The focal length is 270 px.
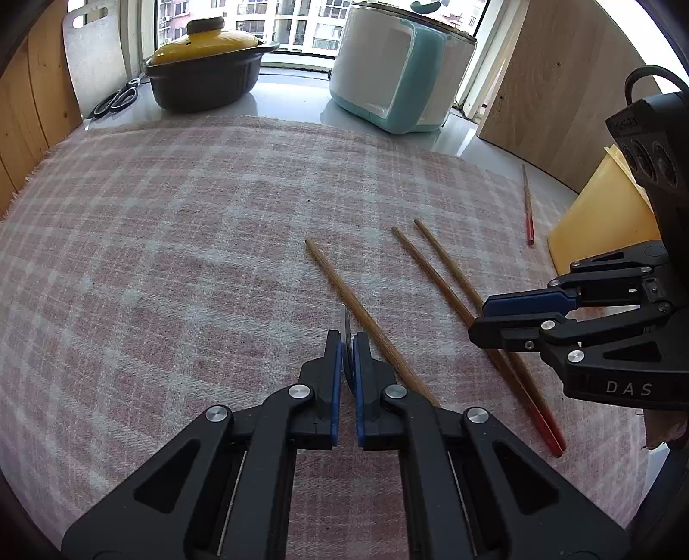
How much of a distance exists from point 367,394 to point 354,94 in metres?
0.307

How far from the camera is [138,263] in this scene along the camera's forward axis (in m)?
0.133

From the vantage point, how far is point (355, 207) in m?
0.194

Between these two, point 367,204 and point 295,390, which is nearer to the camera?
point 295,390

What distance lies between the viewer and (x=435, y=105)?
0.842ft

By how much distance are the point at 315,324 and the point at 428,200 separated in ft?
0.491

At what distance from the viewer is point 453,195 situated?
0.762 feet

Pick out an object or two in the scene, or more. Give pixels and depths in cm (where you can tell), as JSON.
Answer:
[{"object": "pink plaid cloth", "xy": [172, 259], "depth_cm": 14.1}, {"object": "yellow-lidded dark pot", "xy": [205, 65], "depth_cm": 18.9}, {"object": "white-and-teal cooker", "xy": [401, 73]}]

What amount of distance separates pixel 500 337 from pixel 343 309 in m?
0.087

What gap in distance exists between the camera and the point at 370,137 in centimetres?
26.0

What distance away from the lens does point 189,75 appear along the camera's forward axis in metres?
0.192

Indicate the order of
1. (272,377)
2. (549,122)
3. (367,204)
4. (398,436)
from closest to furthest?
(398,436) → (272,377) → (367,204) → (549,122)

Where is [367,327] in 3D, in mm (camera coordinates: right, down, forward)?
(12, 30, 144)

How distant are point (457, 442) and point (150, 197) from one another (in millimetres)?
238

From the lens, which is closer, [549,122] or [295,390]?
[295,390]

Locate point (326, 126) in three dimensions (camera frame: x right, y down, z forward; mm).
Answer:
(-20, -157, 256)

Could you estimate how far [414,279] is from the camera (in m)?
0.170

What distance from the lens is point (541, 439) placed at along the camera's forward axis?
0.120 meters
